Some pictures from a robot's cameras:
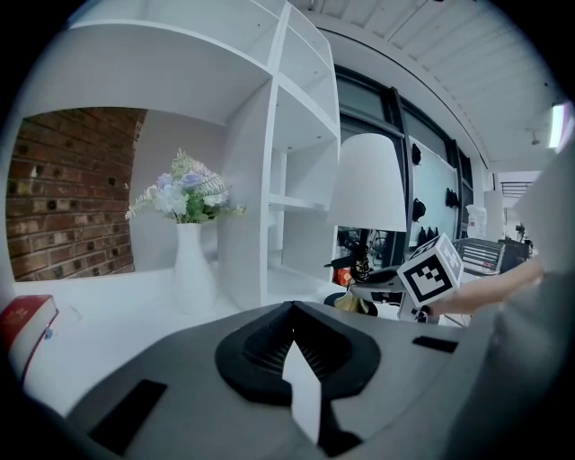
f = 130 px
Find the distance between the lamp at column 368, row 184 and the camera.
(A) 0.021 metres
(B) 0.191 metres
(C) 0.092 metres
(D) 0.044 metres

(B)

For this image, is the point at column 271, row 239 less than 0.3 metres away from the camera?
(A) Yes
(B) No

(B)

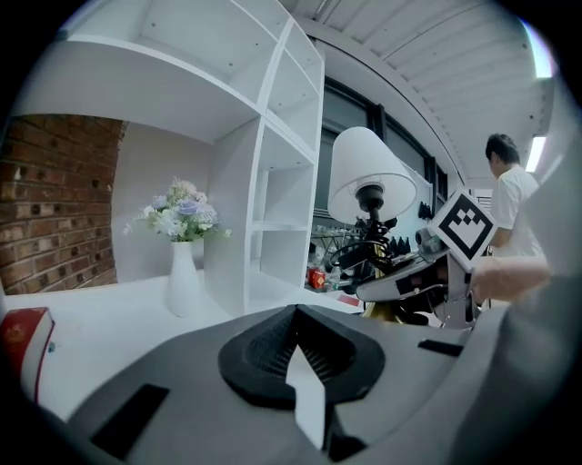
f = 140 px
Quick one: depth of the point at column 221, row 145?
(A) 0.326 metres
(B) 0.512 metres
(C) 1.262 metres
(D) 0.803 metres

(A)

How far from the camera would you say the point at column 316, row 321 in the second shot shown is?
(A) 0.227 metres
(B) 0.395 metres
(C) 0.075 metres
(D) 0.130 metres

(C)

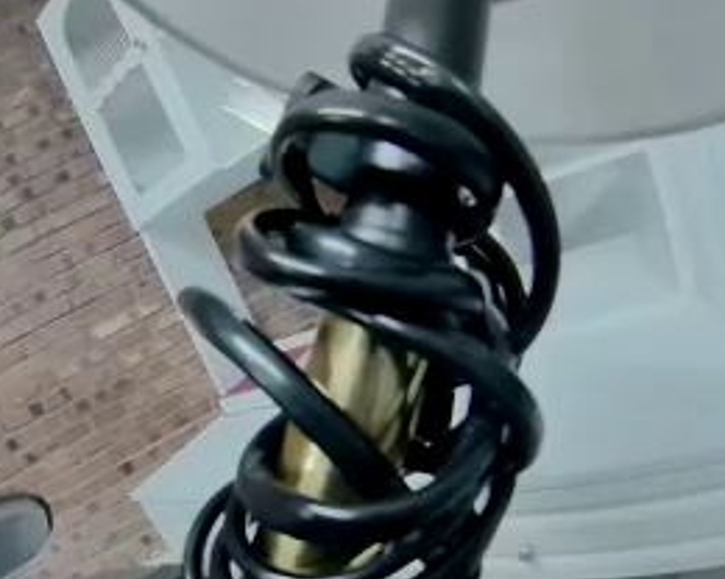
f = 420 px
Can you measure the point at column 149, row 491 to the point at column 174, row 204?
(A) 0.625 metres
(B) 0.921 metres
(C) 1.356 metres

(A)

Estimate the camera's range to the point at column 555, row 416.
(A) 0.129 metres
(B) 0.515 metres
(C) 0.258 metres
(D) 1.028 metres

(B)

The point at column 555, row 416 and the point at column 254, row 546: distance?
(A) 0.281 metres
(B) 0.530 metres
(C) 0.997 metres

(B)

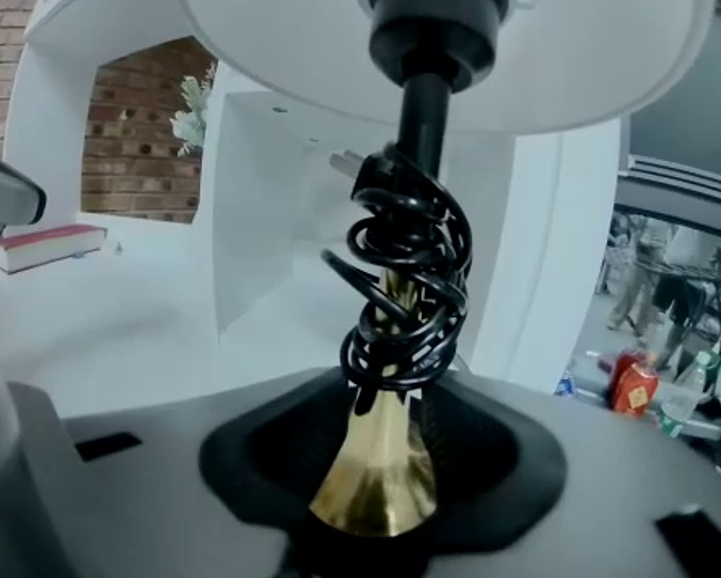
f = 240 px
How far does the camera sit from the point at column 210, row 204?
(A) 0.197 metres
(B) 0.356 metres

(A)

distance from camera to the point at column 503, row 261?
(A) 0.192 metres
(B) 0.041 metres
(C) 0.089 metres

(A)

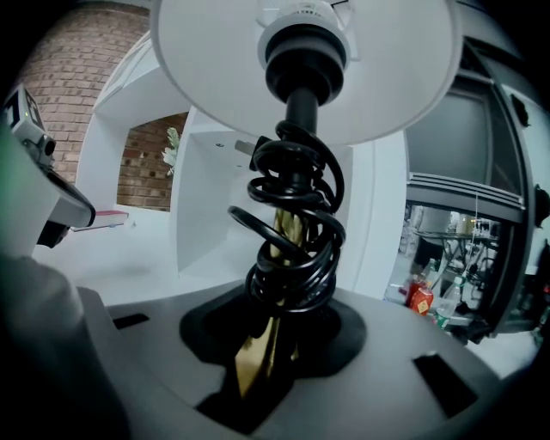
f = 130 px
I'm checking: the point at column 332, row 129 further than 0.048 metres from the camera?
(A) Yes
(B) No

(A)

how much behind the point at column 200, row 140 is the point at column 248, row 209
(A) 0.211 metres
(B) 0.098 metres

(A)

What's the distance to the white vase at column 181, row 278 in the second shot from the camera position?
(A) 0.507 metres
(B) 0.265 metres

(B)

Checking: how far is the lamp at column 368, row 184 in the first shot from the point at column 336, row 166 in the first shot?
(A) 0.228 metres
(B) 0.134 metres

(A)

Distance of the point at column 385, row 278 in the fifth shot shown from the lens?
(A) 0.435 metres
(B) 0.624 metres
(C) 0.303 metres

(C)

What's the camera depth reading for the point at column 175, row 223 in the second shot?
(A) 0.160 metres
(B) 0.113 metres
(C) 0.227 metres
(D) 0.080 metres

(C)

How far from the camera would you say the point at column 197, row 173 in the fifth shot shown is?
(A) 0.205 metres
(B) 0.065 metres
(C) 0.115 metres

(A)

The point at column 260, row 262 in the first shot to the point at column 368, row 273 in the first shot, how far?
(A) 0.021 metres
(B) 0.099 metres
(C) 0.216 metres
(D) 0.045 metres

(C)

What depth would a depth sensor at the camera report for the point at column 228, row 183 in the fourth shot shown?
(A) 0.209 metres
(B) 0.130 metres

(A)

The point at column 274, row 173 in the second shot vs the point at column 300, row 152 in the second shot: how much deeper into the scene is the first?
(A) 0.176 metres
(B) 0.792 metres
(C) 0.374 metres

(A)

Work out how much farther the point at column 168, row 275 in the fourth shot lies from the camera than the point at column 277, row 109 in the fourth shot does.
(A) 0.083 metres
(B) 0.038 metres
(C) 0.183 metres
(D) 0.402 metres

(C)

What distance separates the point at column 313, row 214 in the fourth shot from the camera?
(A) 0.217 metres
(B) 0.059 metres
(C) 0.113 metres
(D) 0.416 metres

(D)

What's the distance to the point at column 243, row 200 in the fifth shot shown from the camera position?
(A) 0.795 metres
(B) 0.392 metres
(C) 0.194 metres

(B)

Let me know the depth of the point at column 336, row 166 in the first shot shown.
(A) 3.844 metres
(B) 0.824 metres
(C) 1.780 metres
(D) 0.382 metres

(D)

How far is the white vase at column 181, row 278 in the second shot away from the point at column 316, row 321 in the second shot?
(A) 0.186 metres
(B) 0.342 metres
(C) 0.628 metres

(B)

